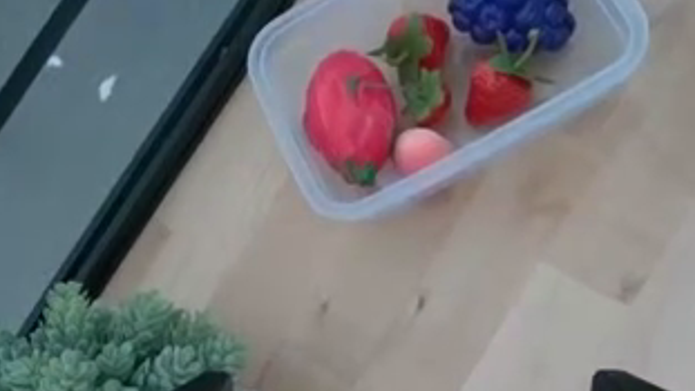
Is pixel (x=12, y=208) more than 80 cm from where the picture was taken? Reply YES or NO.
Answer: YES.
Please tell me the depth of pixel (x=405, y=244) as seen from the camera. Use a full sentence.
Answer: The z-distance from the camera to pixel (x=405, y=244) is 37.4 cm.
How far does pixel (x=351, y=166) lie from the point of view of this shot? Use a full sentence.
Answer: Relative to the camera, pixel (x=351, y=166) sits at a depth of 36.0 cm.
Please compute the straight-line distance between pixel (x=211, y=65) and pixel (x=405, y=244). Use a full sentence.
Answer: A straight line from pixel (x=211, y=65) to pixel (x=405, y=244) would be 15.9 cm long.
